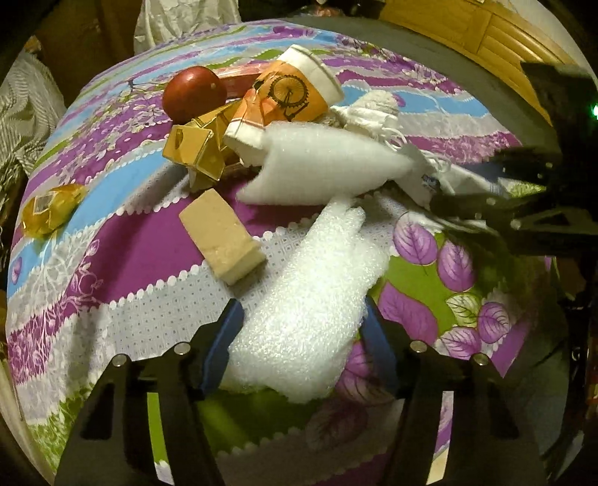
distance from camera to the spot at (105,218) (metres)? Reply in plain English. The camera is separated from the spot at (105,218) by 0.149 metres.
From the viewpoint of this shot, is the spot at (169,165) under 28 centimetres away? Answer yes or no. Yes.
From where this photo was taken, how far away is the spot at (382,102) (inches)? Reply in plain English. Looking through the camera, the spot at (382,102) is about 7.3 inches away.
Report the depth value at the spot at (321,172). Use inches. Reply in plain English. From the viewpoint of this photo, the spot at (321,172) is 4.7 inches away.
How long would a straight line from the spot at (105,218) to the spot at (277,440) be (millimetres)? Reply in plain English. A straight line from the spot at (105,218) to the spot at (277,440) would be 215 millimetres long.
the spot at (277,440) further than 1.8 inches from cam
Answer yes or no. Yes.
